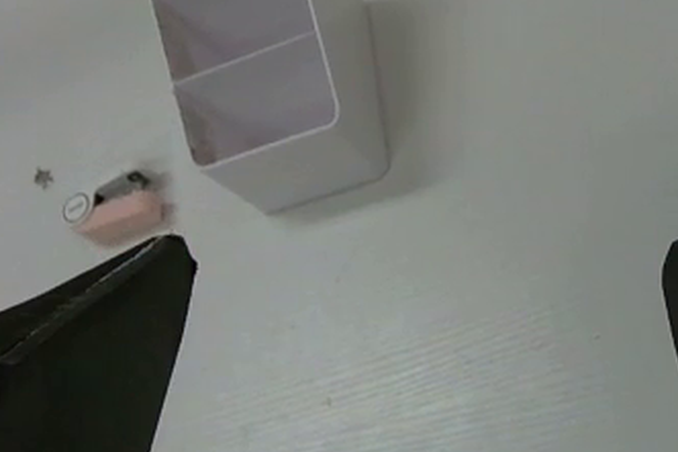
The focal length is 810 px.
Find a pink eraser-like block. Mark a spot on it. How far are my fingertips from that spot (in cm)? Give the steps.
Where the fingertips would meet: pixel (422, 256), depth ~ 14.9 cm
Pink eraser-like block: pixel (135, 213), depth ~ 51.6 cm
Ahead = object depth - fingertip depth = 51.6 - 14.9 = 36.7 cm
Right of the fingertips ~ -18.4 cm
Down from the fingertips ~ 2.4 cm
Total distance = sqrt(ahead**2 + right**2 + down**2) = sqrt(36.7**2 + (-18.4)**2 + 2.4**2) = 41.1 cm
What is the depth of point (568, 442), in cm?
37.9
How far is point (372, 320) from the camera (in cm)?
44.5
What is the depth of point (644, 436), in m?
0.368
